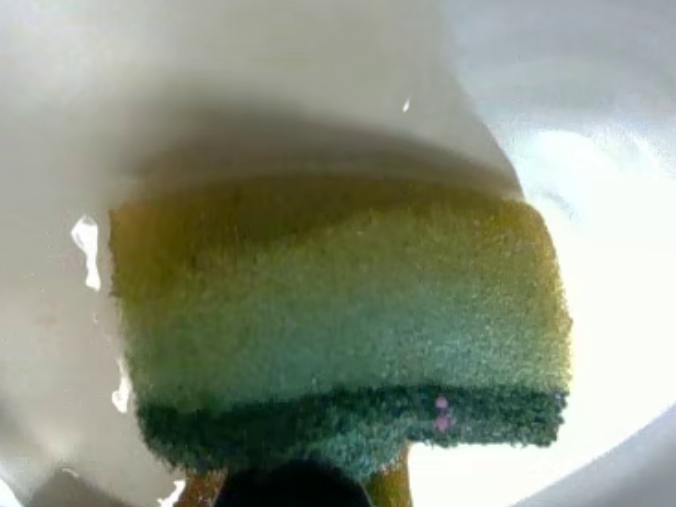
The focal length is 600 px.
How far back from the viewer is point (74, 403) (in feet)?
0.315

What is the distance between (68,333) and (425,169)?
0.062 meters

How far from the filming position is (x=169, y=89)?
3.16 inches

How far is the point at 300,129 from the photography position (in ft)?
0.287

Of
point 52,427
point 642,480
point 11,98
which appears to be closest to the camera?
point 11,98

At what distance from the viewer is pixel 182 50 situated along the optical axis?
7.8cm

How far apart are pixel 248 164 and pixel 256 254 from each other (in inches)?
0.54

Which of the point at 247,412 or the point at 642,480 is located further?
the point at 642,480

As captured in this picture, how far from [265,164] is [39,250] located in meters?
0.036

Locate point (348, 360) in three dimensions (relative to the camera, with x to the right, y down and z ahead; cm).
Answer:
(0.1, 1.5, 8.4)

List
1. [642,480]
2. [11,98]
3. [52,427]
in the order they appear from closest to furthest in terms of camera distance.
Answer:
[11,98] < [52,427] < [642,480]

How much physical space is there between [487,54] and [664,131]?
0.120ft

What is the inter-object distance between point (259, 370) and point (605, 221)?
68 mm

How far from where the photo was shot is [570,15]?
0.293 ft

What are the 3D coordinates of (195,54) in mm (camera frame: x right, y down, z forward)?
(-19, -27, 78)

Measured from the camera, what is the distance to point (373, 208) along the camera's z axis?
8.9cm

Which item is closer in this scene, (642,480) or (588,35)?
(588,35)

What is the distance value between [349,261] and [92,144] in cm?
4.0

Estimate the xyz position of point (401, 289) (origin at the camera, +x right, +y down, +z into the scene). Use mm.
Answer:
(9, 5, 88)

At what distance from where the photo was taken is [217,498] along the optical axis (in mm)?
71

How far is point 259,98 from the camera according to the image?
8.4cm

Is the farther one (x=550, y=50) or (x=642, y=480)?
(x=642, y=480)

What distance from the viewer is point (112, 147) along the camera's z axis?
0.082 meters
